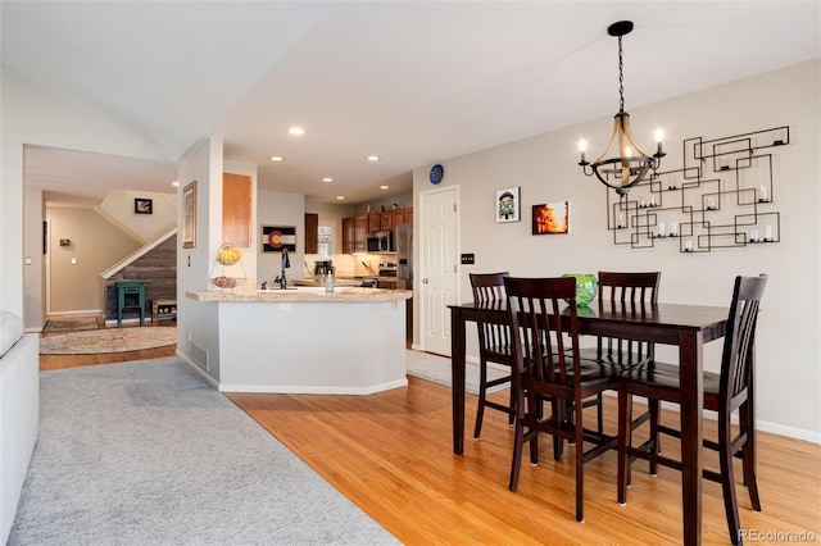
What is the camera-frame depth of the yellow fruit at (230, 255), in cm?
436.3
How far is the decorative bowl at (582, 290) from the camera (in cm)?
260.0
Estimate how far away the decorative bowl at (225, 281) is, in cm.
428.1
